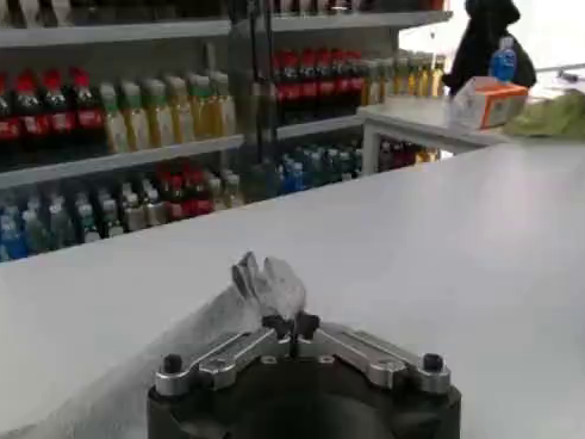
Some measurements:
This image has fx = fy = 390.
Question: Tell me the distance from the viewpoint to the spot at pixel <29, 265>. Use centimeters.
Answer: I'd estimate 45.0 centimeters.

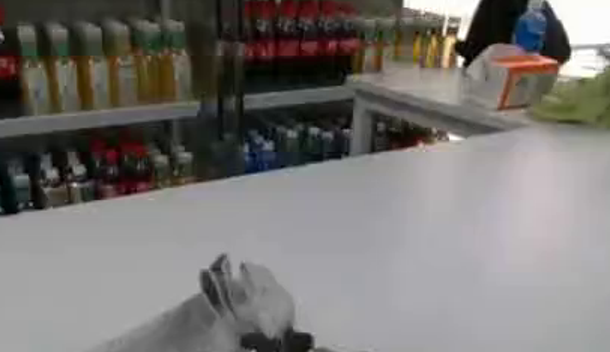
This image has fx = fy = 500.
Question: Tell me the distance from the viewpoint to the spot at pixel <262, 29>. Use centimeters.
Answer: I'd estimate 139.0 centimeters.

